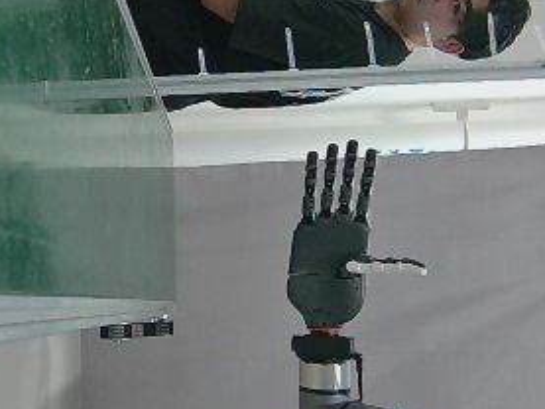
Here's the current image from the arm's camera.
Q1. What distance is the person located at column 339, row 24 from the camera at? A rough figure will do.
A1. 6 ft.

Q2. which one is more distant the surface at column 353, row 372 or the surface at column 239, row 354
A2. The surface at column 239, row 354.

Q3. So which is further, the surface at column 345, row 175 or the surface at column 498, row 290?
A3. The surface at column 498, row 290.

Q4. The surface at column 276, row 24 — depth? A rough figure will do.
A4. 6 ft.

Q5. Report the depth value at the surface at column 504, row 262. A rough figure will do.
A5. 6 ft.

